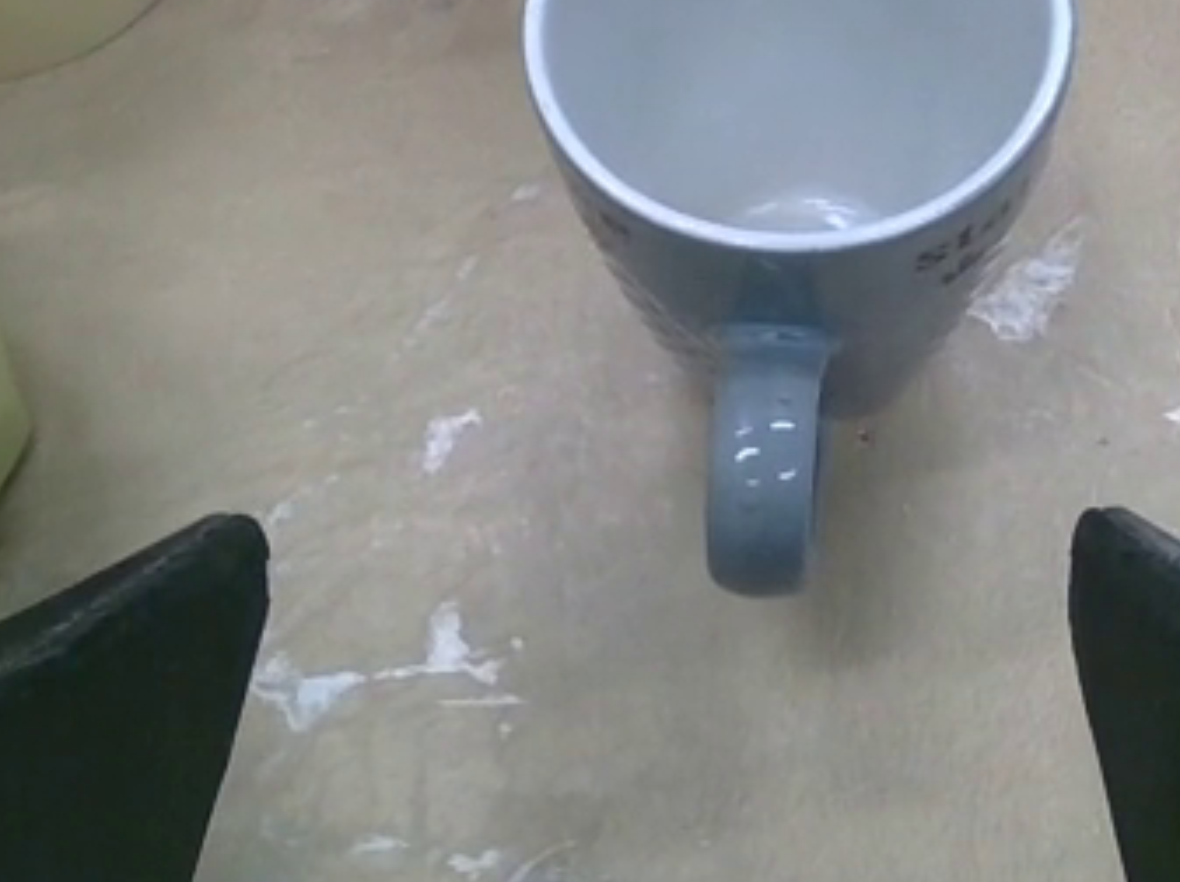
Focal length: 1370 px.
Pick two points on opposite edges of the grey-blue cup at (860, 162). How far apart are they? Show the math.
Real size ~ 6.1 cm
Endpoints: (608, 258), (1067, 85)
Apparent size = sqrt((1067 - 608)**2 + (258 - 85)**2) = 491 px
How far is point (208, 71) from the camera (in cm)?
28.2
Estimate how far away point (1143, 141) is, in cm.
26.1
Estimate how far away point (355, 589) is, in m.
0.231
